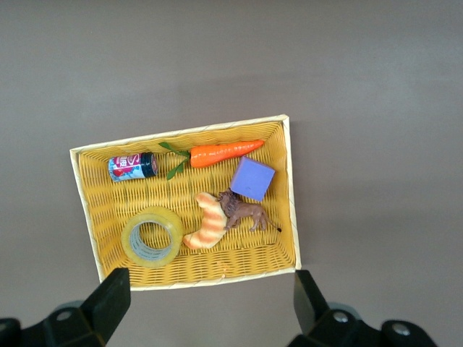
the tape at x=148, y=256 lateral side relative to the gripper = left
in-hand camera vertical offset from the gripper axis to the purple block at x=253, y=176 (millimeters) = up by 18
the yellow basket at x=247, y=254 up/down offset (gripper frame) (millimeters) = down by 147
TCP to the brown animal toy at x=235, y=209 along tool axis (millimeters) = 367
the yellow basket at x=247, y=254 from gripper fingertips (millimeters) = 413
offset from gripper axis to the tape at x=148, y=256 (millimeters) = left by 150 / down by 144
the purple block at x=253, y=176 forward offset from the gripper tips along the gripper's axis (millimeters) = 333
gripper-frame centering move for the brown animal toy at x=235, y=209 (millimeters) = right by 18 / down by 49
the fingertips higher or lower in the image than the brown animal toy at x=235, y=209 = lower
